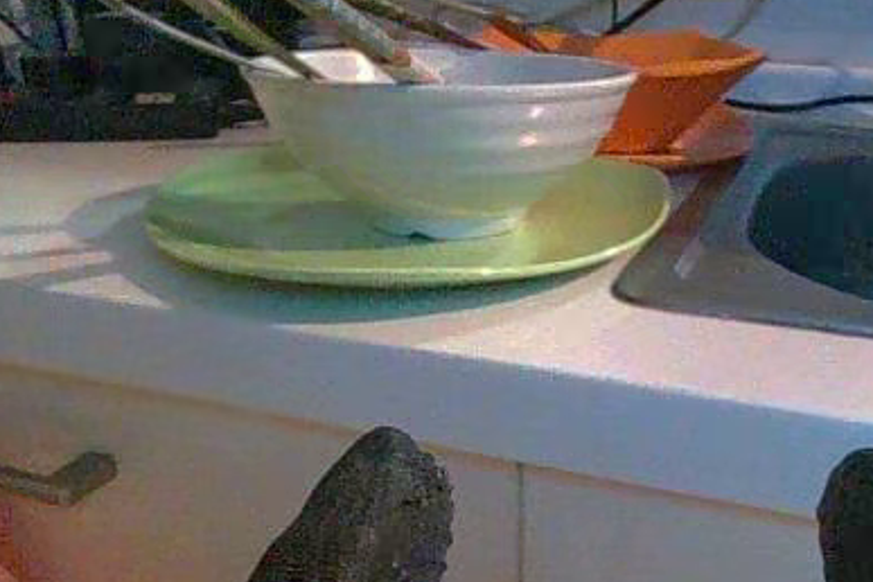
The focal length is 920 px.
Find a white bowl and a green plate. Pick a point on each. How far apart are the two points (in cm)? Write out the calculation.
White bowl: at (447, 159), depth ≈ 34.3 cm
Green plate: at (276, 201), depth ≈ 41.7 cm
Difference across the image ≈ 8.7 cm
Depth difference = 41.7 − 34.3 = 7.4 cm
Straight-line distance = √(difference across the image² + depth difference²) = √(8.7² + 7.4²) = 11.4 cm
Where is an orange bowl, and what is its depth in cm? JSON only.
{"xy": [686, 68], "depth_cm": 49.7}
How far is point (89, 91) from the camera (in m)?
0.598
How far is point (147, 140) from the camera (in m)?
0.609
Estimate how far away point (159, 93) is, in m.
0.605
